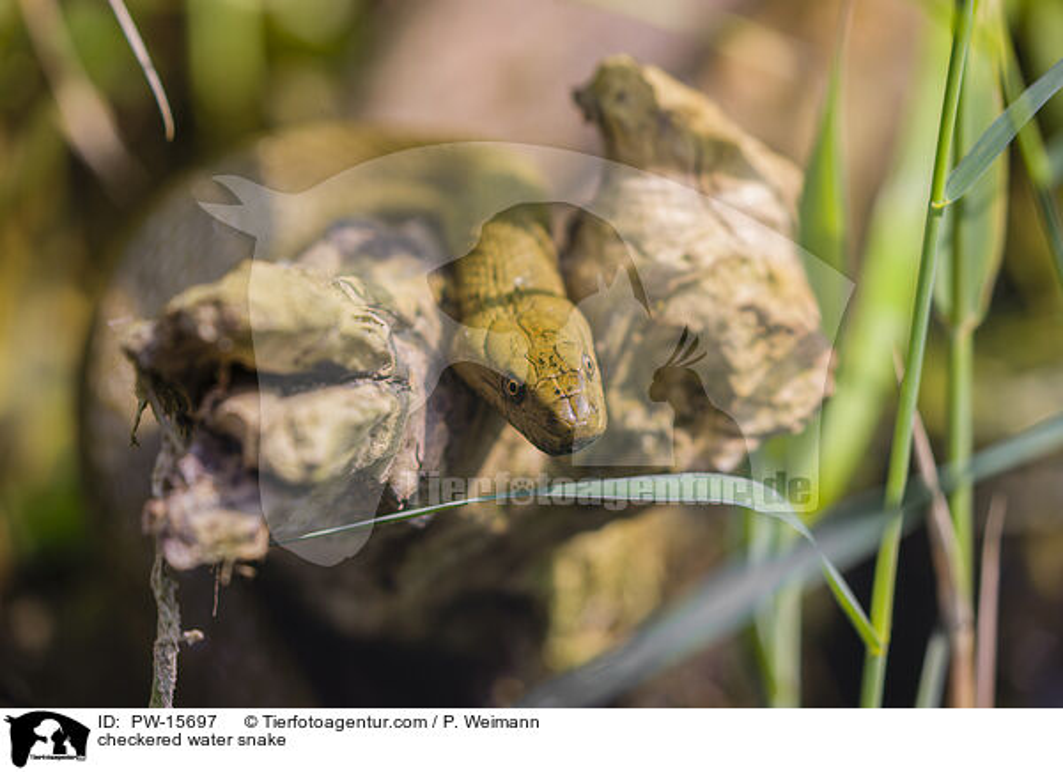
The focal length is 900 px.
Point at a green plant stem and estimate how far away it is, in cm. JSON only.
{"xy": [962, 383], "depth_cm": 15.6}
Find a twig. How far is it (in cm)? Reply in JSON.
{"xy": [989, 602], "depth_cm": 18.0}
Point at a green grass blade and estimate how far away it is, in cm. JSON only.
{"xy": [881, 287], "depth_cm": 16.6}
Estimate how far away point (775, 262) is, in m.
0.140
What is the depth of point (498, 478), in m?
0.137
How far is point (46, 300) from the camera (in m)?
0.239
